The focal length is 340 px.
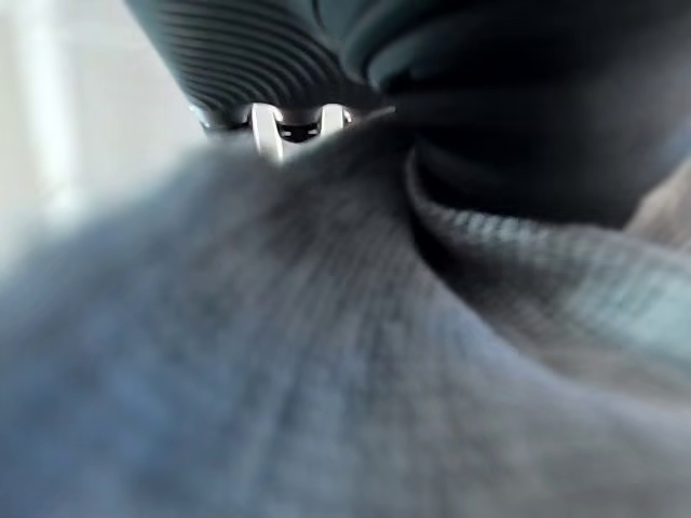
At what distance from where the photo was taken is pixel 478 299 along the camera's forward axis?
0.065 m

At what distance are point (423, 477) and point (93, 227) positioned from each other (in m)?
0.074

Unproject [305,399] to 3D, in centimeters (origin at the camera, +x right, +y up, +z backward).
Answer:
(-0.7, -1.9, -5.3)

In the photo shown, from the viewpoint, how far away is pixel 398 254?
0.229ft

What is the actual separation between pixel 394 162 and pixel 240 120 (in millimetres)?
39

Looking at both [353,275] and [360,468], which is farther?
[353,275]

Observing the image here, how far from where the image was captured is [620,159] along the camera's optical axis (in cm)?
4.8

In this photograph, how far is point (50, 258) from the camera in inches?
2.40

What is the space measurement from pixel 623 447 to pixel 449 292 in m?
0.033

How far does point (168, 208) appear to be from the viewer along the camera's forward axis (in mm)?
71

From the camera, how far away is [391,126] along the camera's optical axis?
3.27 inches

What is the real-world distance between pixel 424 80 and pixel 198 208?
51 millimetres

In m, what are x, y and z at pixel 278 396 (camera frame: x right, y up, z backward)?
(-0.012, -0.018, -0.053)

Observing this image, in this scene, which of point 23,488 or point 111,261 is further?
point 111,261

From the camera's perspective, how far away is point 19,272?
5.9 centimetres

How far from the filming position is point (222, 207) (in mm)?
73

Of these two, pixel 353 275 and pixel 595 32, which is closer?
pixel 595 32

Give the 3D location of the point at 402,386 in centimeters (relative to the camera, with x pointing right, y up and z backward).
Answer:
(0.8, -1.8, -5.4)

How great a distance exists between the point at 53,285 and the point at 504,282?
8.0cm

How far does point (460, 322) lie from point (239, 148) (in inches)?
2.59

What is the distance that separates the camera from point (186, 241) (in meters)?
0.067
